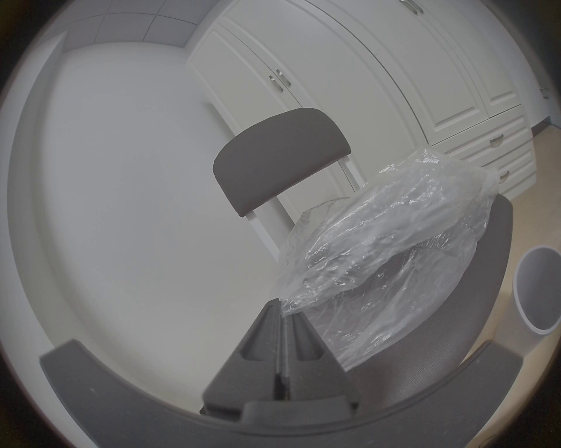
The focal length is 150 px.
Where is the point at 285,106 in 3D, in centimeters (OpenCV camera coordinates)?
(2.5, -56.2, 60.3)

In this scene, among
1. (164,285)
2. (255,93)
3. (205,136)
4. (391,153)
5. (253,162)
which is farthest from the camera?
(205,136)

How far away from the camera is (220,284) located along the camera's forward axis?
666 mm

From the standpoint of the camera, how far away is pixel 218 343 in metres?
0.539

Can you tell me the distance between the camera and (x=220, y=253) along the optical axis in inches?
28.42

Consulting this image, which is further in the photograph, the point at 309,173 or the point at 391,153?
the point at 391,153

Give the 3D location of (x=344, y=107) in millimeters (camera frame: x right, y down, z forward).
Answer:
(268, -495, 509)

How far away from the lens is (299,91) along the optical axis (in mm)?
542

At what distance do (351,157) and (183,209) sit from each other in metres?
0.812

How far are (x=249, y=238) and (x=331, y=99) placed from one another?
830 millimetres

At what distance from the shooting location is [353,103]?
0.483 metres

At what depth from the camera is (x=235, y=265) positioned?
0.761 m

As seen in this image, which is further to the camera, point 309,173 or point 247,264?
point 247,264

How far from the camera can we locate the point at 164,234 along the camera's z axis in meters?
0.512

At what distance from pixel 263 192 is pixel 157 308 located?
1.736ft

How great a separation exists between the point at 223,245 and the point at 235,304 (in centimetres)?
30.7

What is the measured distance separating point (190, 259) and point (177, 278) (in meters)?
0.104

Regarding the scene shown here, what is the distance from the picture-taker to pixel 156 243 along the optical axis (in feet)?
1.526

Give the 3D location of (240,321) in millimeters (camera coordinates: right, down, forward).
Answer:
(-197, 480, 660)

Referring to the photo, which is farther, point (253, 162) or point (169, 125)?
point (169, 125)

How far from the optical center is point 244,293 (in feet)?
2.424

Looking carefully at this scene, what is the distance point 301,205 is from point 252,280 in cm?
50.2

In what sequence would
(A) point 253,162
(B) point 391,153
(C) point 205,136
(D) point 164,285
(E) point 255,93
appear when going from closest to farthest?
(A) point 253,162, (D) point 164,285, (B) point 391,153, (E) point 255,93, (C) point 205,136
